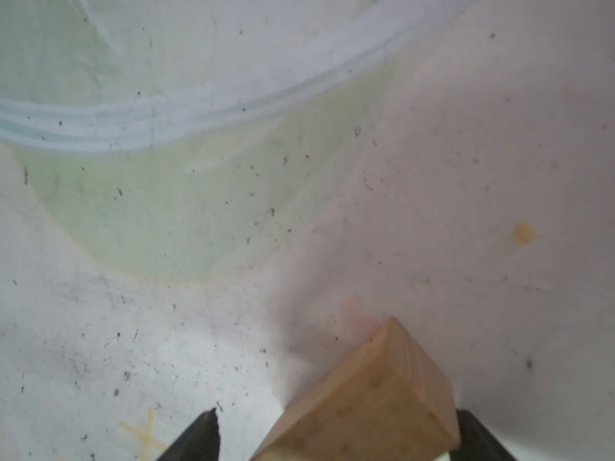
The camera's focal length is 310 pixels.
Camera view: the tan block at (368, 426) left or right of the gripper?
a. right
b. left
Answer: a.
